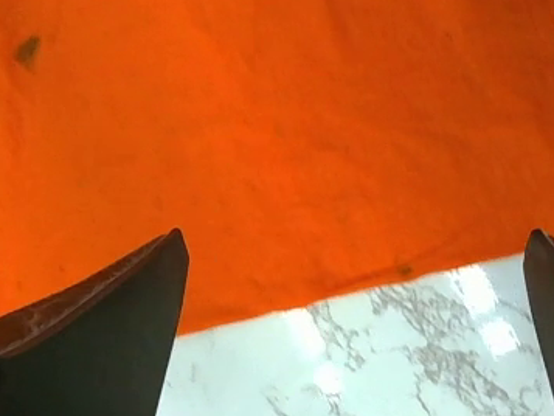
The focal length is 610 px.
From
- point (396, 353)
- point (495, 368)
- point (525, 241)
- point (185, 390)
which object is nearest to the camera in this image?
point (525, 241)

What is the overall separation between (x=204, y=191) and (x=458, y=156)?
5.36 inches

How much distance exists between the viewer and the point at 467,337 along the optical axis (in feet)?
0.90

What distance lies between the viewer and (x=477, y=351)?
27.5 centimetres

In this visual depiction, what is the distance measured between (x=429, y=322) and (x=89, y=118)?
21.2 centimetres

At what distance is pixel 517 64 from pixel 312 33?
9.0cm

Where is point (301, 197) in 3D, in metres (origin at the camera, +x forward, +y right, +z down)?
(0.294, 0.012, -0.005)

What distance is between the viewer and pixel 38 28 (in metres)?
0.34

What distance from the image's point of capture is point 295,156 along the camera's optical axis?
28.8cm

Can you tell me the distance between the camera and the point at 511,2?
21.8cm

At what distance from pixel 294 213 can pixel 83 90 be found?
5.45 inches

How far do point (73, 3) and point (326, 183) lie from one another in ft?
0.55

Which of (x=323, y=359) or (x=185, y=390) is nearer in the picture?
(x=323, y=359)

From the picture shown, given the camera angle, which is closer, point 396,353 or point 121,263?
point 121,263

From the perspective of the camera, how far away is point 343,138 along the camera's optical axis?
273 mm

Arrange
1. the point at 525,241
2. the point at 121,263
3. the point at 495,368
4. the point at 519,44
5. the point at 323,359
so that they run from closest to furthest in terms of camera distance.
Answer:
the point at 121,263
the point at 519,44
the point at 525,241
the point at 495,368
the point at 323,359

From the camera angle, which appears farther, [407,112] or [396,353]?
[396,353]

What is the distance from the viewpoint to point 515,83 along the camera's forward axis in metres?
0.23

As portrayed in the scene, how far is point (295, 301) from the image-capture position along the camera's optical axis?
31.7 centimetres

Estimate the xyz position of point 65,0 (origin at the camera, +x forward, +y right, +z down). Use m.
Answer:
(0.329, -0.111, -0.110)

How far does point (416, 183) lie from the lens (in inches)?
10.32

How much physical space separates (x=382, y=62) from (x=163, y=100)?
0.12 m

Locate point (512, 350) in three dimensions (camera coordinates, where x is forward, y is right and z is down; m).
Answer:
(0.266, 0.106, 0.064)
